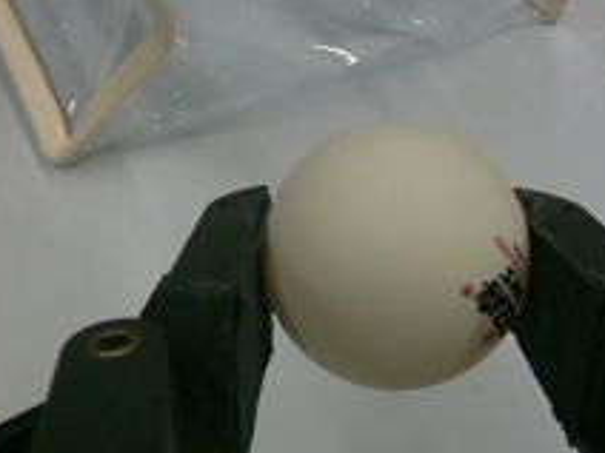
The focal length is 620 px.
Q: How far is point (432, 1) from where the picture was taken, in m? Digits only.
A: 0.296
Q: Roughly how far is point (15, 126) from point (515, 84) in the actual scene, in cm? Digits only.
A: 21.0
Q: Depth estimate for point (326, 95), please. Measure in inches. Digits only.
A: 10.2
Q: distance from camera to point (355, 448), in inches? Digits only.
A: 7.6
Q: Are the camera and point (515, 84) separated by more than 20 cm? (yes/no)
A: yes
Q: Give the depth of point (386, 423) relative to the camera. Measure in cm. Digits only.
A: 19.8
